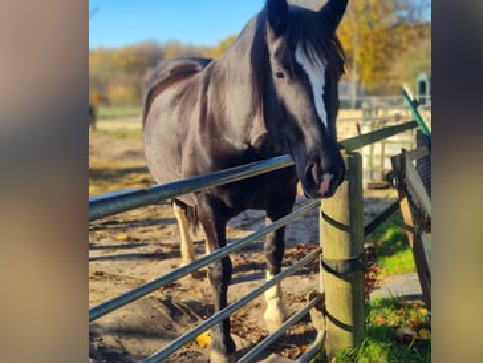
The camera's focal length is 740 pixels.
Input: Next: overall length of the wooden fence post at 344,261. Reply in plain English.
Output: Measured end to end, the wooden fence post at 344,261 is approximately 0.99 meters.
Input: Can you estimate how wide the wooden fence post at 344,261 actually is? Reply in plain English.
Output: In reality, the wooden fence post at 344,261 is 0.20 meters wide.
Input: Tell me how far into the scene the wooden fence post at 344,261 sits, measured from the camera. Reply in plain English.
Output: In camera coordinates, the wooden fence post at 344,261 has a depth of 3.80 meters.
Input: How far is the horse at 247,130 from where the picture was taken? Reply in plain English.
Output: The camera is separated from the horse at 247,130 by 3.89 meters.
